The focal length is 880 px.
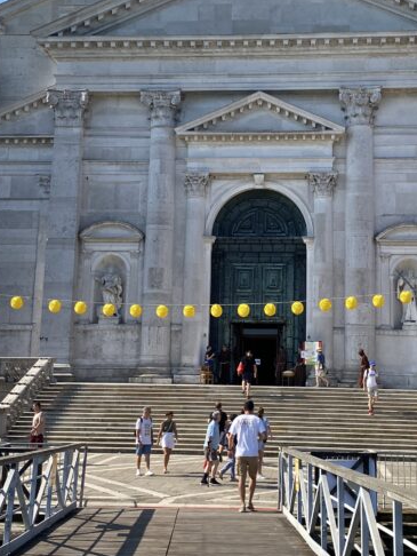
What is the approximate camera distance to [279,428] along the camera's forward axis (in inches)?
1086

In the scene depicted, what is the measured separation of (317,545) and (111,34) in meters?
27.7

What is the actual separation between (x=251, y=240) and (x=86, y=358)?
313 inches

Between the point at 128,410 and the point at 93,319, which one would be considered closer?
the point at 128,410

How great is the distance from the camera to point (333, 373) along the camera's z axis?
32622 mm

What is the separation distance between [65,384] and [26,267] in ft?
23.1

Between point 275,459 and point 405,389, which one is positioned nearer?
point 275,459

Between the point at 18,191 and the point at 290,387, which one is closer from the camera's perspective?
the point at 290,387

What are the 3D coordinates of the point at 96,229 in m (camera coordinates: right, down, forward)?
(-4.42, -1.94, 35.00)

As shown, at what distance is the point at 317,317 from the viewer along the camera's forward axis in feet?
110

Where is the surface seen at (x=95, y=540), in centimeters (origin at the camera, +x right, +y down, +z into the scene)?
(-157, 364, 1258)

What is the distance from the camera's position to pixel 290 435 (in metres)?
27.0

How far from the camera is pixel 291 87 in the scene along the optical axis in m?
34.6

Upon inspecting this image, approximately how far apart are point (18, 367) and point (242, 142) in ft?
39.8

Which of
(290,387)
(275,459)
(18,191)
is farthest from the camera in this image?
(18,191)

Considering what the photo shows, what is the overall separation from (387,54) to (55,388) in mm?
17942

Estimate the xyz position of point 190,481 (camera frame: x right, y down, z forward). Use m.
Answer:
(-0.43, 4.88, 21.67)

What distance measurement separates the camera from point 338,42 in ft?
112

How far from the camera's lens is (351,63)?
34.4m

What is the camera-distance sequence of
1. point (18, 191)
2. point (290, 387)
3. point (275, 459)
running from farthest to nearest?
point (18, 191) > point (290, 387) > point (275, 459)

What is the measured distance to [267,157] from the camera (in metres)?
34.7

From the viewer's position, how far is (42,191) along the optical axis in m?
37.0

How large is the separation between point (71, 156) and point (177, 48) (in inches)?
240
